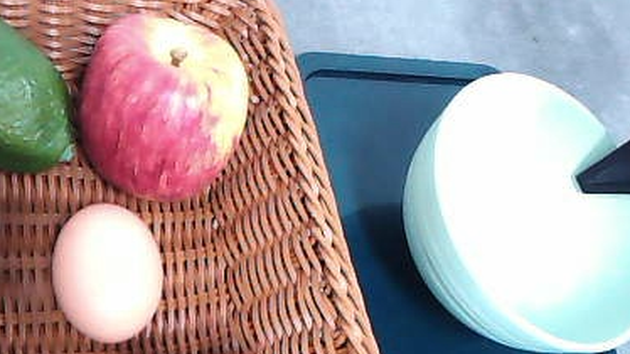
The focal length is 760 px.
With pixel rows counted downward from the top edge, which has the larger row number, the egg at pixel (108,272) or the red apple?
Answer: The egg.
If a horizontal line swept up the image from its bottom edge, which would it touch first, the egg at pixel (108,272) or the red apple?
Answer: The egg.
